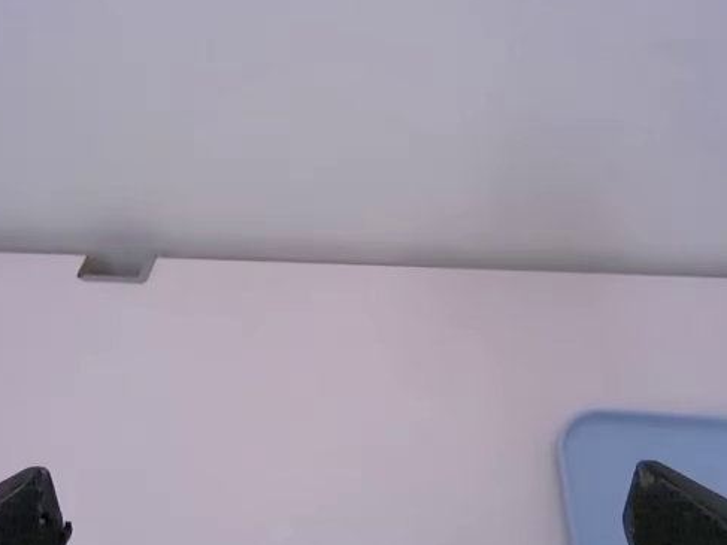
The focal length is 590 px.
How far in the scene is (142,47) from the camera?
411mm

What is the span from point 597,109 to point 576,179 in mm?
62

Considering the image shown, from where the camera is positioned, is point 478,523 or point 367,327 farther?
point 367,327

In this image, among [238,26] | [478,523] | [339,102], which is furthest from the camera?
[339,102]

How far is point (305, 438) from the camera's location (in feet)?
1.315

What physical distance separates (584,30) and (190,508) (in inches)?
15.86

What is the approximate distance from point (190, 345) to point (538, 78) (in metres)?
0.325

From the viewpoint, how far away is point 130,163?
1.586 ft

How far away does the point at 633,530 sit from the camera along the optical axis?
0.094 meters

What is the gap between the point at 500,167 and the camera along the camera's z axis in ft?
1.547

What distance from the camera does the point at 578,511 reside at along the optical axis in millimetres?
363

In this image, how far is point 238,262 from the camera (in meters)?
0.518

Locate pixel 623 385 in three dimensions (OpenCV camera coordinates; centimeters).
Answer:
(18.9, 8.3, 43.2)

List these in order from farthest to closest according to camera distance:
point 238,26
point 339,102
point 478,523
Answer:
point 339,102, point 238,26, point 478,523

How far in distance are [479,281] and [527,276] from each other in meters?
0.042

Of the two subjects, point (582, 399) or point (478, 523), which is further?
point (582, 399)

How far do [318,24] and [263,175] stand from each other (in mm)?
136

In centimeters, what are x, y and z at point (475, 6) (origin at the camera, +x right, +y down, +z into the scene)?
(7.2, -17.2, 38.4)

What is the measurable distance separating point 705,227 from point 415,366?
0.917 ft

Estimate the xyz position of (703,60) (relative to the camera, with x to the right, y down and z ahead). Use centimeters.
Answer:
(22.9, -14.3, 40.3)

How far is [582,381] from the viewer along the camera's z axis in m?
0.433

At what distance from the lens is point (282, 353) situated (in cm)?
45.0

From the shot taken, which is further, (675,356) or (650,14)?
(675,356)
